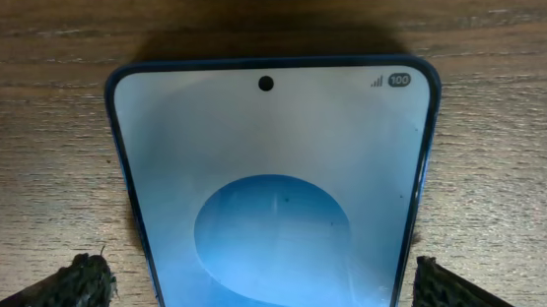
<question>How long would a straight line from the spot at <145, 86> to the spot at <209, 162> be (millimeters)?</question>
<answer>24</answer>
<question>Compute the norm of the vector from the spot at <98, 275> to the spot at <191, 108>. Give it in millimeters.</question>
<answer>53</answer>
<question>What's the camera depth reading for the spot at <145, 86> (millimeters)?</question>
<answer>74</answer>
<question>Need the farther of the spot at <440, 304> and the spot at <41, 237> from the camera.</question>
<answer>spot at <41, 237></answer>
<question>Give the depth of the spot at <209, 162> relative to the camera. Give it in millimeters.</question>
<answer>81</answer>
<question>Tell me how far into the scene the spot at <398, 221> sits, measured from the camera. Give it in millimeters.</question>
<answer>86</answer>
